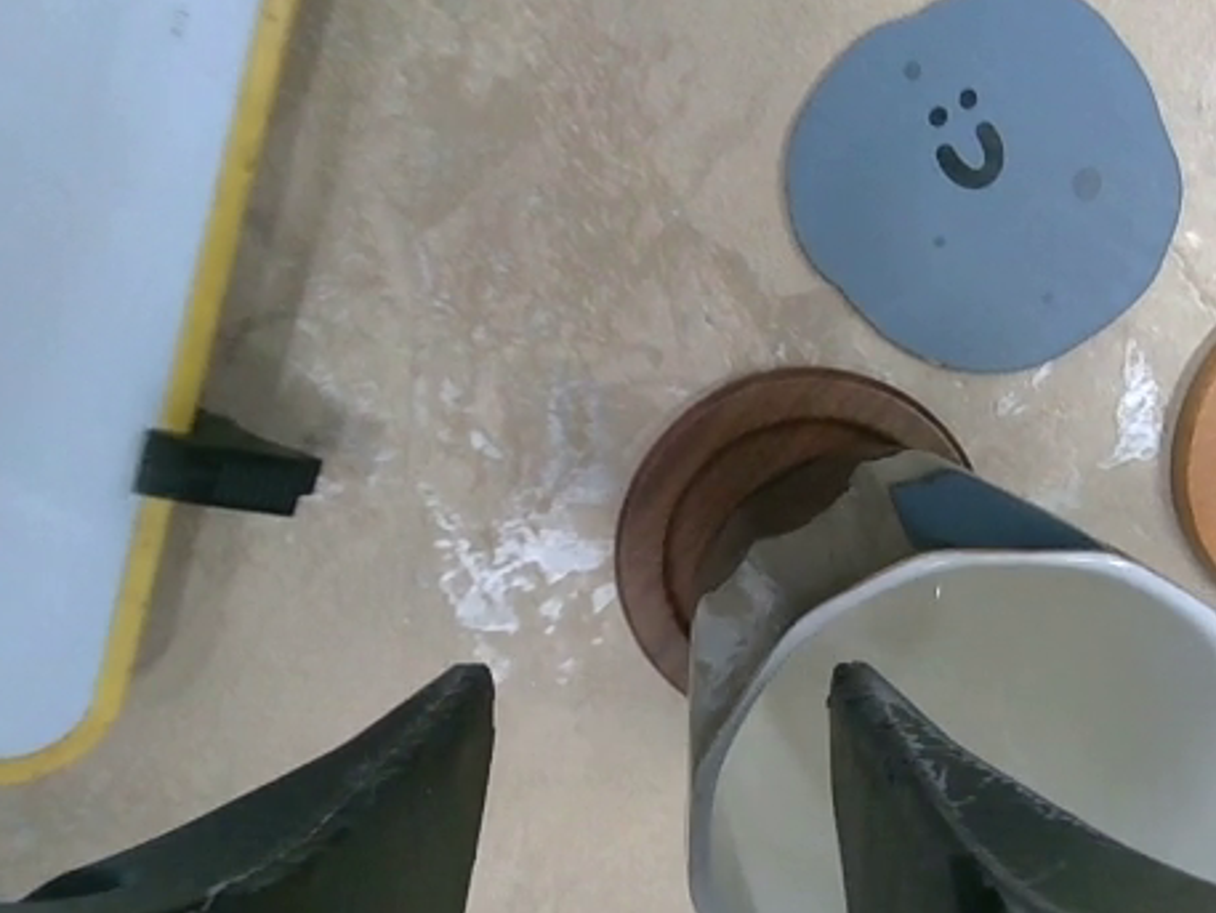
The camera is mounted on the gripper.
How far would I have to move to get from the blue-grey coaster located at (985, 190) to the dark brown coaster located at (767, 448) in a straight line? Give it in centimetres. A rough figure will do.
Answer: roughly 8 cm
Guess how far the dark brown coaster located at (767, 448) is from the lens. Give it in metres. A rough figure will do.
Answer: roughly 0.24 m
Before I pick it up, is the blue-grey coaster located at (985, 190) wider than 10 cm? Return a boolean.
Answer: false
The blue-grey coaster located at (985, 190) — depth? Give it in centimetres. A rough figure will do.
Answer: roughly 23 cm
